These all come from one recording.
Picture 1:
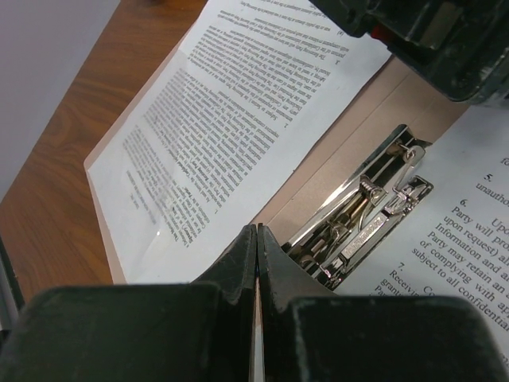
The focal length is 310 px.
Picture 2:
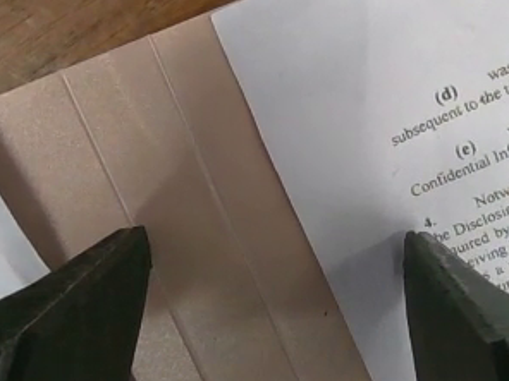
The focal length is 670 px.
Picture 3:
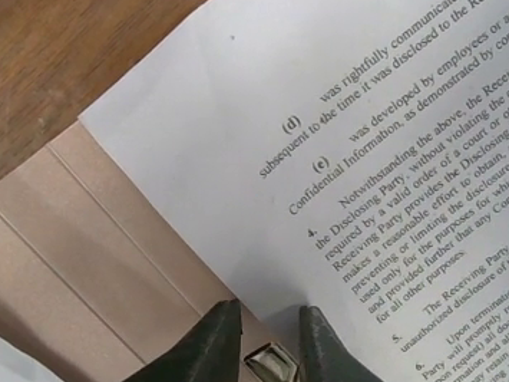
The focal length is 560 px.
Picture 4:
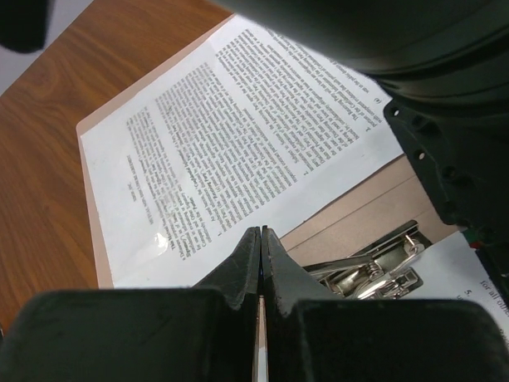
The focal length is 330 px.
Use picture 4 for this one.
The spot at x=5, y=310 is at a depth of 31 cm.
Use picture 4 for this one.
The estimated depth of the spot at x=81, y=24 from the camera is 50 cm.
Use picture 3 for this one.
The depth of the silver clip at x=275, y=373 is 16 cm.
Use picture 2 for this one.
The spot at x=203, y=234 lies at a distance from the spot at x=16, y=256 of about 4 cm.
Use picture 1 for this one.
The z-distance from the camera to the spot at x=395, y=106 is 18 cm.
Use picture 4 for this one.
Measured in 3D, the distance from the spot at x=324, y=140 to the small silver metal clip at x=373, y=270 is 11 cm.
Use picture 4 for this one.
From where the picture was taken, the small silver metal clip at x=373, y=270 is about 19 cm away.
